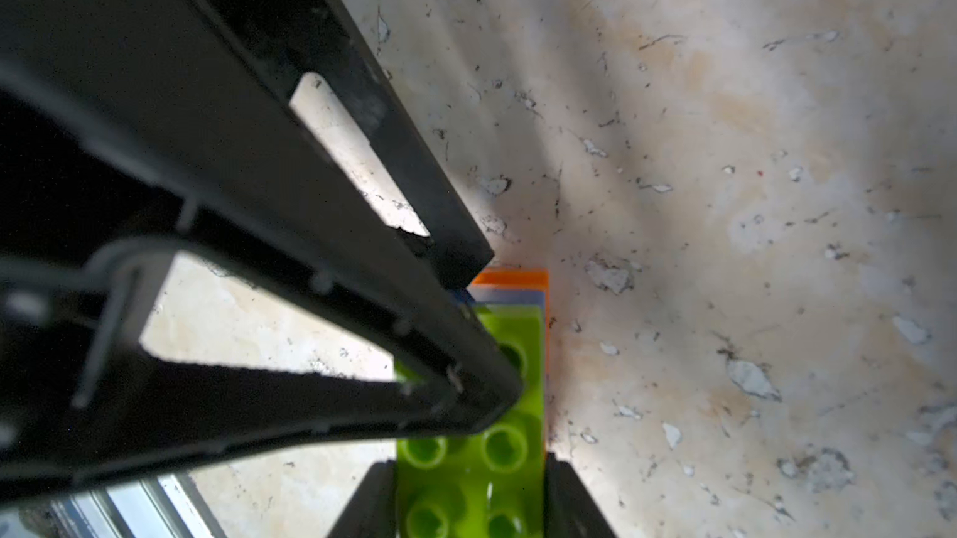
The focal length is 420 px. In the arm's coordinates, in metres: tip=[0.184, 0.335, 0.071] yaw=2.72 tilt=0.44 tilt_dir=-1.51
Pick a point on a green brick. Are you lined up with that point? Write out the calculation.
Green brick: pixel (469, 498)
Going straight down, the gripper lands at: (456, 487)
Offset right in the picture ≈ 0.003 m
Offset up in the picture ≈ 0.000 m
Picture right, in the arm's axes = (cos(yaw), sin(yaw)) = (cos(2.72), sin(2.72)) = (-0.912, 0.409)
Picture up, in the arm's axes = (-sin(yaw), cos(yaw)) = (-0.409, -0.912)
Move = offset right * picture right + offset up * picture up = 0.003 * (-0.912, 0.409) + 0.000 * (-0.409, -0.912) = (-0.003, 0.001) m
New position = tip + move = (0.184, 0.335) + (-0.003, 0.001) = (0.181, 0.336) m
Length of the move = sqrt((-0.003)^2 + 0.001^2) = 0.003 m
Lined up (within 0.02 m)? 0.003 < 0.02, so yes
